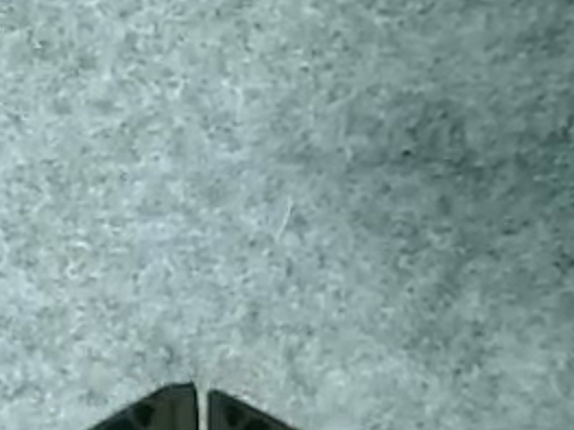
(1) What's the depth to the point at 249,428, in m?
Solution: ~0.124 m
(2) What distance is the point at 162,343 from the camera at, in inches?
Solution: ~6.9 in
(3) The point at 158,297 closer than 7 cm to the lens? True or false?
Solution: False
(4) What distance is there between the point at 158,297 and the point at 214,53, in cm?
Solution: ~4.4 cm
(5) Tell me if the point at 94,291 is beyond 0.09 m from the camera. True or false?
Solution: True
